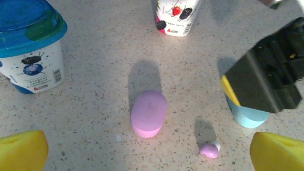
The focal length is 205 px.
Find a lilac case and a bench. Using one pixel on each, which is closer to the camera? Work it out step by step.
Lilac case: at (149, 112), depth ≈ 24.3 cm
Bench: at (98, 62), depth ≈ 32.5 cm
Compare the depths: 24.3 < 32.5
Closer to the camera: lilac case
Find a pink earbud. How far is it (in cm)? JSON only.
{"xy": [209, 150], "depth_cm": 23.0}
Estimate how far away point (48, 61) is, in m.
0.243
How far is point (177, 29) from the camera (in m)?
0.368
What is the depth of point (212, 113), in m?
0.279
